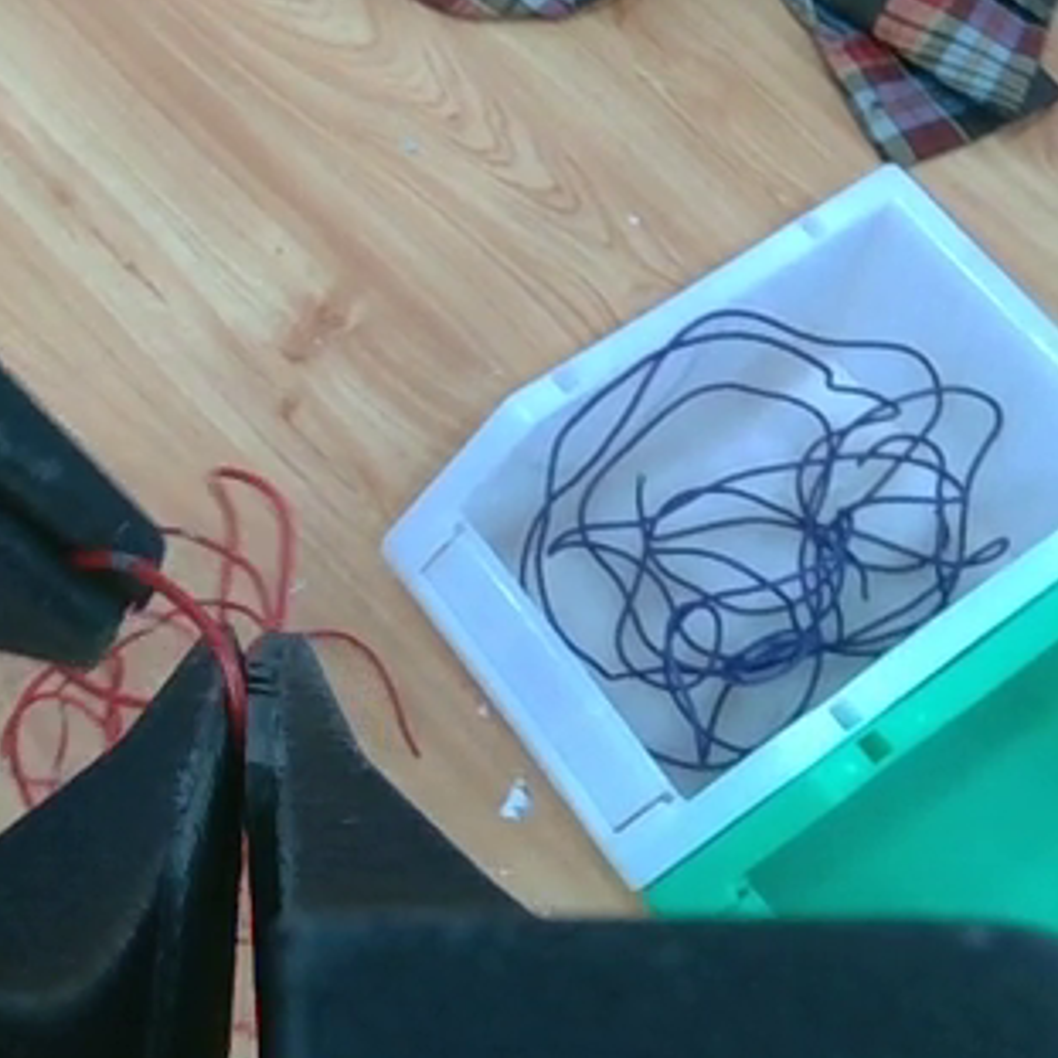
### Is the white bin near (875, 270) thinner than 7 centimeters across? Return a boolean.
False

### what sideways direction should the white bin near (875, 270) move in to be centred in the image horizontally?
Left

